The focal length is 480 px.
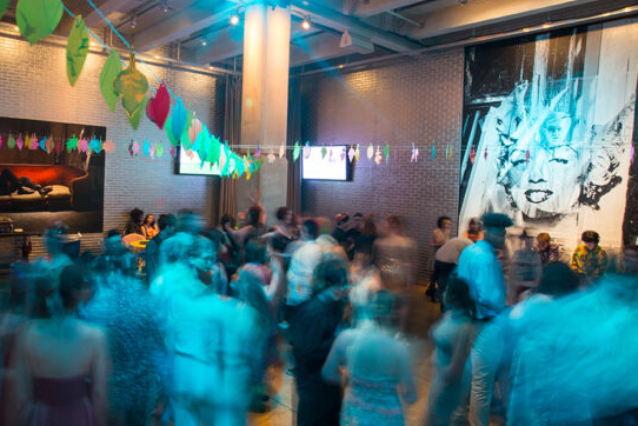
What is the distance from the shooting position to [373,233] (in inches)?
251

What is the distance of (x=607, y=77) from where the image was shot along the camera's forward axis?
7.52 metres

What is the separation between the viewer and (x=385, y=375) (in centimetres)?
229

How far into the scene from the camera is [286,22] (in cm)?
700

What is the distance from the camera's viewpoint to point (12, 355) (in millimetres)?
2168

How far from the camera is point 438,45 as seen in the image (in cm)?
911

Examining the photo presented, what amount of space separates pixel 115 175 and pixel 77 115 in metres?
1.40

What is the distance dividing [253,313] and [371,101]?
8261 millimetres

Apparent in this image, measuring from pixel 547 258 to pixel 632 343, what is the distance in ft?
17.9

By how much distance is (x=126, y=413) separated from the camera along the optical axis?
2753 mm

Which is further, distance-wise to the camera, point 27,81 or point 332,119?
point 332,119

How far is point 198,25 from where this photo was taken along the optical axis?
796cm

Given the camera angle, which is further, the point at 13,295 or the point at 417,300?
the point at 417,300

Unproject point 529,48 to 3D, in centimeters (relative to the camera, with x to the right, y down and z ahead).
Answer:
(338, -269, 823)

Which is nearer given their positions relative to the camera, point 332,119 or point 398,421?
point 398,421

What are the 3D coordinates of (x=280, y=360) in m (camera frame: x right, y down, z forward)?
(-0.39, 1.41, 4.75)

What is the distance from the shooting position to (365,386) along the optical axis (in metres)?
2.32

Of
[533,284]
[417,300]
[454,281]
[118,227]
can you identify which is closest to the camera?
[454,281]

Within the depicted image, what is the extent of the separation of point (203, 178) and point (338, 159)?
3256mm

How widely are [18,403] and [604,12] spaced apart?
8.53 meters

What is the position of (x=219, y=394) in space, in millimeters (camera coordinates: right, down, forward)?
(-504, 904, 2441)

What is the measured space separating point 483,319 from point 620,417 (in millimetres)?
1117

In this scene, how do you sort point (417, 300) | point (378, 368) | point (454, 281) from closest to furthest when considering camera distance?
point (378, 368)
point (454, 281)
point (417, 300)
